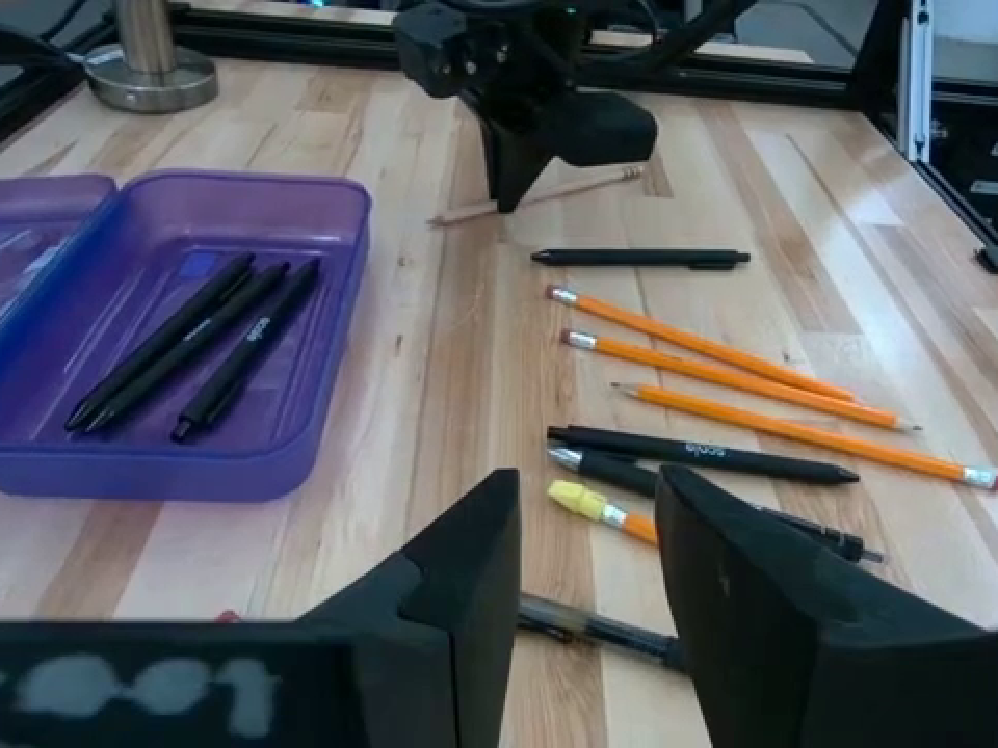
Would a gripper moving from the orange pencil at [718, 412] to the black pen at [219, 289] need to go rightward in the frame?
no
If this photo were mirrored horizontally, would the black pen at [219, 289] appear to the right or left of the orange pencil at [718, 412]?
right
